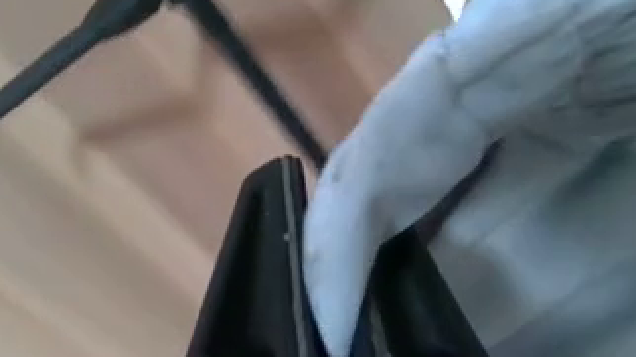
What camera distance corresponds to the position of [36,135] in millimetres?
728

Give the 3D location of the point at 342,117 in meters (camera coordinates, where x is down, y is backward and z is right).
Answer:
(-0.071, -0.764, 0.025)

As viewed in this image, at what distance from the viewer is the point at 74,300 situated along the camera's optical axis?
0.890 meters

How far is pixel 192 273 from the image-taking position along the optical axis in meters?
0.876

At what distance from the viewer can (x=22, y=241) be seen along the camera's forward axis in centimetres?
82.0

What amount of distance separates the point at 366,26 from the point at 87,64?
29.5 centimetres

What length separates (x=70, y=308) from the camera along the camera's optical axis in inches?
35.45

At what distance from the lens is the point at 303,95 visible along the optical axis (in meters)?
0.728

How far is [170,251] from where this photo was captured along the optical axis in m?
0.846

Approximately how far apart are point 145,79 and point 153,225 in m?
0.199

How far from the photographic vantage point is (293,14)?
69.1cm

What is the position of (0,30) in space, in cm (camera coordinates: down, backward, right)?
(-14.5, -61.5, -31.2)

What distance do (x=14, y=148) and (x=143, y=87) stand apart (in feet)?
0.608

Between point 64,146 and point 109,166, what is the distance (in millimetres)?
63

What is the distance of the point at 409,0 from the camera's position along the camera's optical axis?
65.3 centimetres

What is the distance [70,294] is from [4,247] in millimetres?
116

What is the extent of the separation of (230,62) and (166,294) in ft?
1.757

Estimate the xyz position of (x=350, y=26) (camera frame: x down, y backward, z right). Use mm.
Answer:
(-161, -703, 31)
